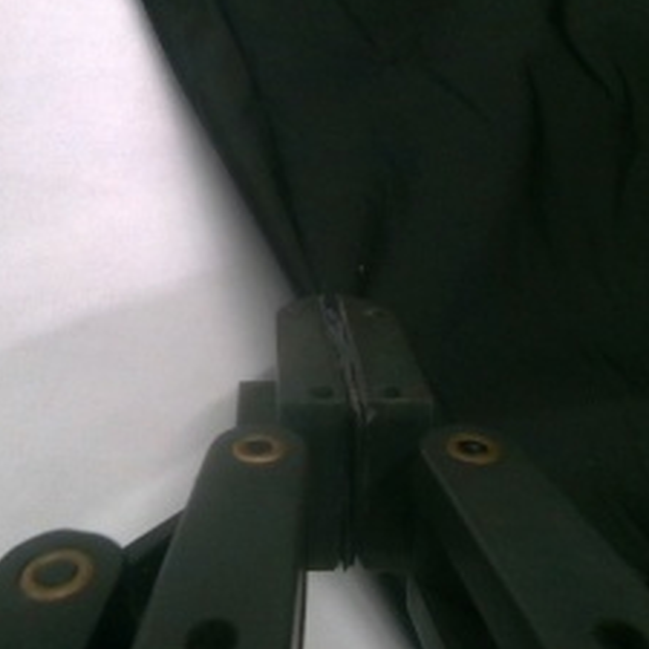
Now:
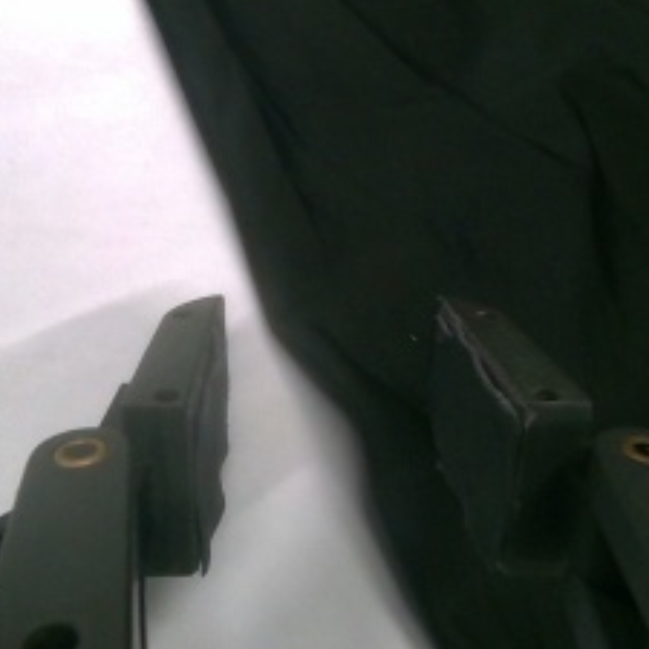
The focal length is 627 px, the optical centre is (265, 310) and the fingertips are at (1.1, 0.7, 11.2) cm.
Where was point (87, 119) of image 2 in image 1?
[69, 71]
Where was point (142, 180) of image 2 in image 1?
[126, 131]
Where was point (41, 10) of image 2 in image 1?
out of view
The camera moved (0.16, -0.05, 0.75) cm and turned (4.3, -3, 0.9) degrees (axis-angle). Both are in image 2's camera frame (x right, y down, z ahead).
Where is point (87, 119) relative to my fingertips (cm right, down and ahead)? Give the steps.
Match in image 1: (69, 71)
Lens distortion: small
Without the rotation = (69, 71) rotated by (-4.3, 3, -0.9) degrees = (106, 129)
Parallax in x = 106 - 87 = 19 px
Pixels from centre = 106 - 265 = -159 px
Depth = (focal length * move right - pixels from centre * move ahead) / parallax = (627 * 0.16 - (-159) * 0.75) / 19 = (100.32 - (-119.25)) / 19 = 219.57 / 19 = 11.6 cm
Right of the camera = (x - centre x) * depth / focal length = (87 - 265) * 11.6 / 627 = -3.3 cm
Down from the camera = (y - centre y) * depth / focal length = (119 - 310) * 11.6 / 627 = -3.5 cm
From the fingertips = (right, down, depth) - fingertips = (-3.3, -3.5, 11.6) - (1.1, 0.7, 11.2) = (-4.4, -4.2, 0.4) cm
Between the fingers? no
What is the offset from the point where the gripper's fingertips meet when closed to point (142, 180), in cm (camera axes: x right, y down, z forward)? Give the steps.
Match in image 1: (126, 131)
Lens distortion: small
Without the rotation = (126, 131) rotated by (-4.3, 3, -0.9) degrees = (160, 184)
Parallax in x = 160 - 142 = 18 px
Pixels from centre = 160 - 265 = -105 px
Depth = (focal length * move right - pixels from centre * move ahead) / parallax = (627 * 0.16 - (-105) * 0.75) / 18 = (100.32 - (-78.75)) / 18 = 179.07 / 18 = 9.9 cm
Right of the camera = (x - centre x) * depth / focal length = (142 - 265) * 9.9 / 627 = -1.9 cm
Down from the camera = (y - centre y) * depth / focal length = (180 - 310) * 9.9 / 627 = -2.1 cm
From the fingertips = (right, down, depth) - fingertips = (-1.9, -2.1, 9.9) - (1.1, 0.7, 11.2) = (-3.0, -2.8, -1.3) cm
Between the fingers? no
